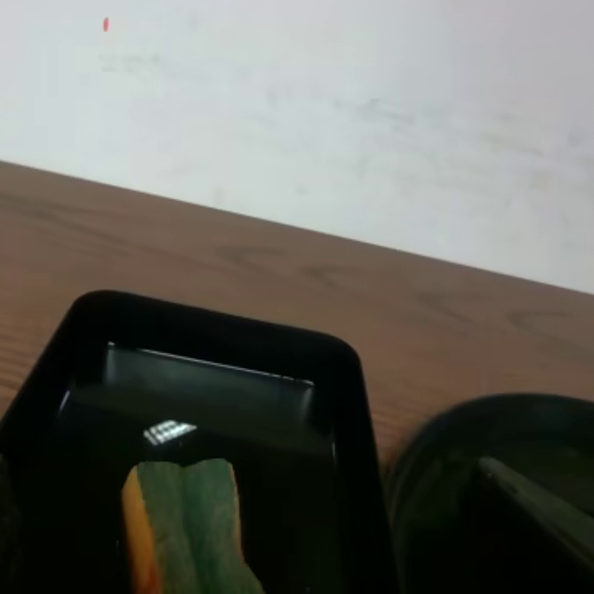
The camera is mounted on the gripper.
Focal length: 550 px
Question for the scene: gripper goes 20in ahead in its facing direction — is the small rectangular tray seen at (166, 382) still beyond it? no
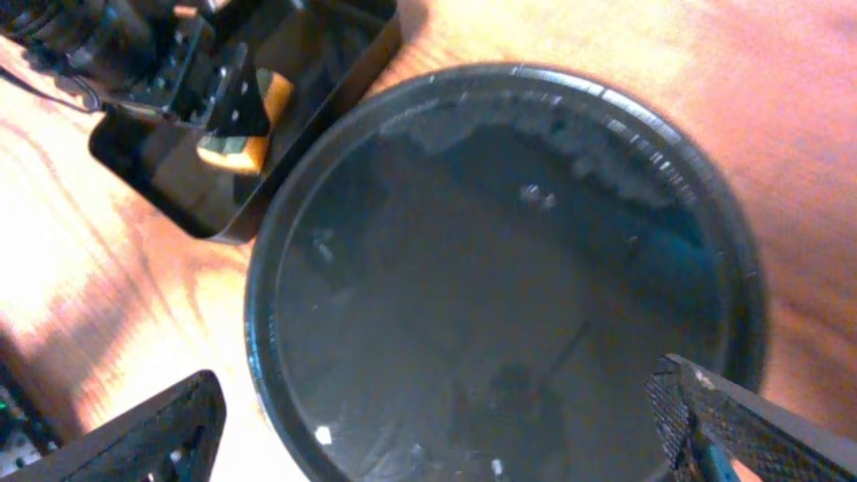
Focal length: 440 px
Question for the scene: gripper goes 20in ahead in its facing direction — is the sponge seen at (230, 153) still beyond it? no
